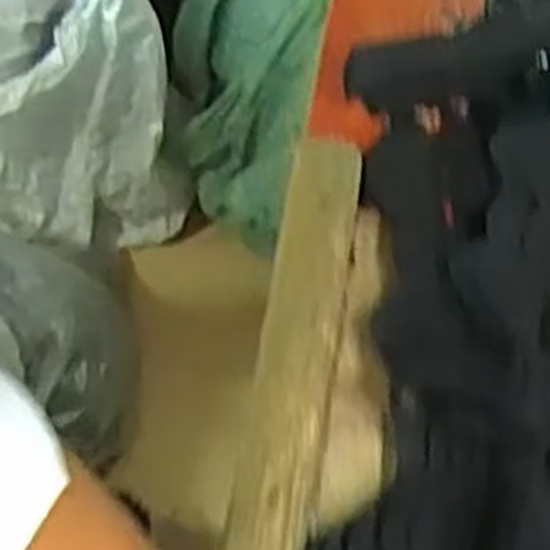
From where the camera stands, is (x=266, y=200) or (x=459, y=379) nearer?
(x=459, y=379)

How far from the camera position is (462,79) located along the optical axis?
0.756 m

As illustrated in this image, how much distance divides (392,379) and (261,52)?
106.3cm

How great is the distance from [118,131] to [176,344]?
1.144ft

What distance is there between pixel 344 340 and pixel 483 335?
8.2cm

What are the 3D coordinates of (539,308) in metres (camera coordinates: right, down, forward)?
(0.148, 0.019, 0.631)

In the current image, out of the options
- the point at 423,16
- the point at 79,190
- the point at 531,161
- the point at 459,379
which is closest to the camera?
the point at 459,379

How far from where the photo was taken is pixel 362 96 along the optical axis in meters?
0.754

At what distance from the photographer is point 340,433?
0.605m

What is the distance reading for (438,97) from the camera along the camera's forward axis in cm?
75.9

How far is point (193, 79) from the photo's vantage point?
172.9 cm

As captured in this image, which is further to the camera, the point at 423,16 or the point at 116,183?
the point at 116,183

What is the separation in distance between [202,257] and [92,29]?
46.3 cm

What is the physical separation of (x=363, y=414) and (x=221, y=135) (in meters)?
1.100

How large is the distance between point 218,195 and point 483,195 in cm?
108.1

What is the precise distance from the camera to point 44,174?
172.0 cm

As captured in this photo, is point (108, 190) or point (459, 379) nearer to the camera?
point (459, 379)

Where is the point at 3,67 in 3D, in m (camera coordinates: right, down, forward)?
(-0.392, -0.298, 1.647)

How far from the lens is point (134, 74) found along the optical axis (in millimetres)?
1555

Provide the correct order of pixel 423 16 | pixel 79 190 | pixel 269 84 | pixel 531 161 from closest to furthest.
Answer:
pixel 531 161 → pixel 423 16 → pixel 269 84 → pixel 79 190

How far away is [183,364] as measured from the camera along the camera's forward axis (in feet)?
5.791

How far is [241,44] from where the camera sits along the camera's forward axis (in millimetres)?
1607

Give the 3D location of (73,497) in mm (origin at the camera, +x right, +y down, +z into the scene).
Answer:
(-67, 74, 369)
